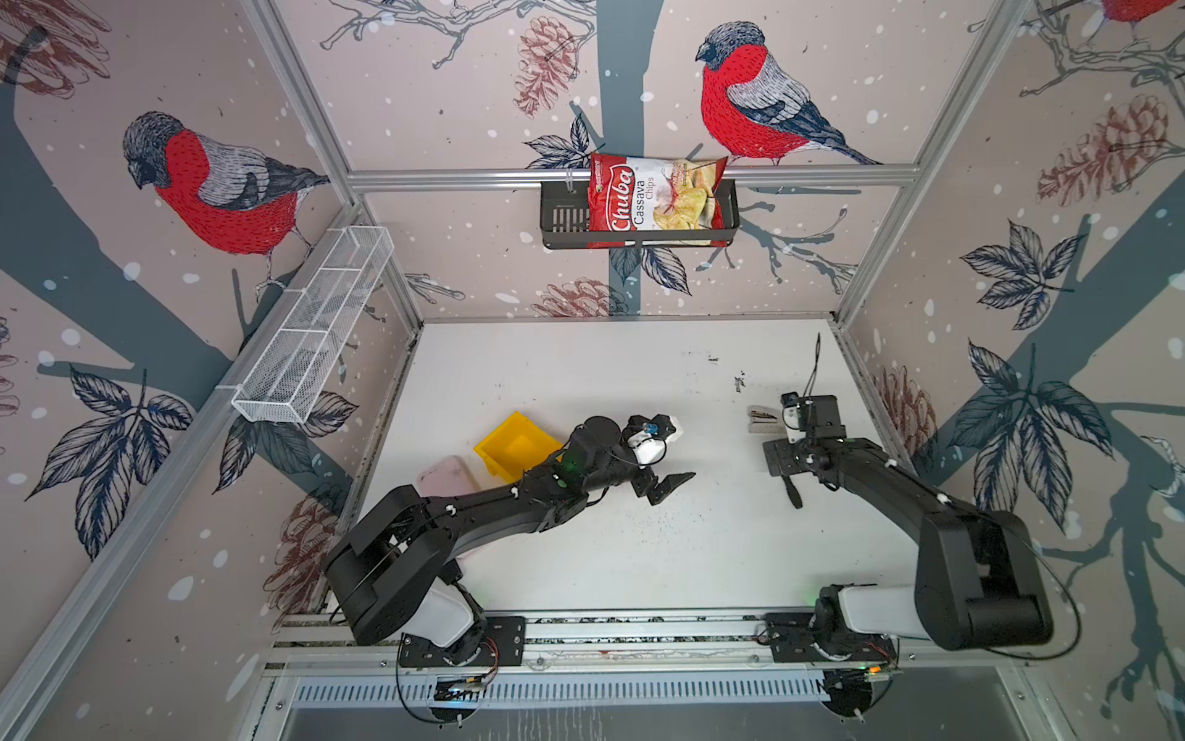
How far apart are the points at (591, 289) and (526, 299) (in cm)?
18.3
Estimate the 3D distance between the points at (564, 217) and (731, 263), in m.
0.460
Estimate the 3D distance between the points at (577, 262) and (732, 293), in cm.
43.2
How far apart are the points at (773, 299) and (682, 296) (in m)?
0.247
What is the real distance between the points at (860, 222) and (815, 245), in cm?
10.4
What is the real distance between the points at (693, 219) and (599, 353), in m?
0.418
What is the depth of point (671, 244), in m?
0.918
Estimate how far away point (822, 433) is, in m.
0.716
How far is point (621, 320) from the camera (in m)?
1.314
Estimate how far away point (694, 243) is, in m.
0.925
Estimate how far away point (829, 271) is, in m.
1.170
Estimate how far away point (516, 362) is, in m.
1.138
